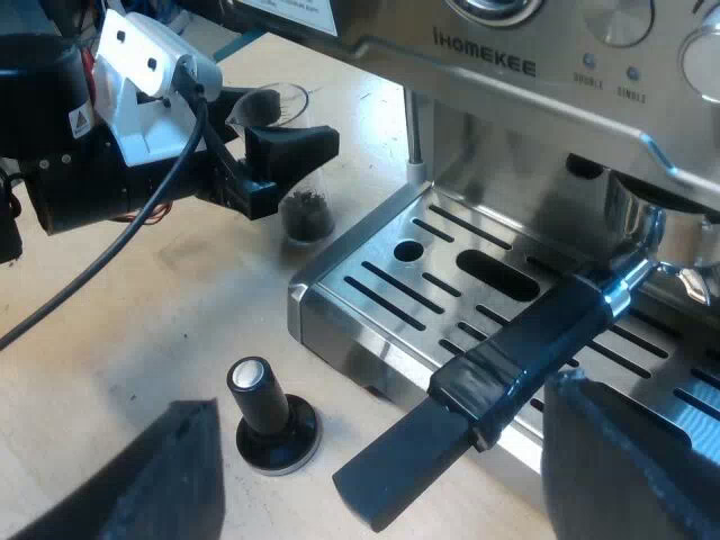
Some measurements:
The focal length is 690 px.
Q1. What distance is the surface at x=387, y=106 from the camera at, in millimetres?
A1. It's roughly 635 mm from the lens.

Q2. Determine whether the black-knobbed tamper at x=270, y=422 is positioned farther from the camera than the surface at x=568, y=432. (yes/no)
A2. yes

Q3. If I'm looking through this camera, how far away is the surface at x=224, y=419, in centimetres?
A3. About 43.8 cm.

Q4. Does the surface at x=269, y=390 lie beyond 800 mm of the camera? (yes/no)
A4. no

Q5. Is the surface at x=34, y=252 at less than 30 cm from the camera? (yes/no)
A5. no

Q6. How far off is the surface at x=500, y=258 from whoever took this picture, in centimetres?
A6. It's about 41.4 cm away.

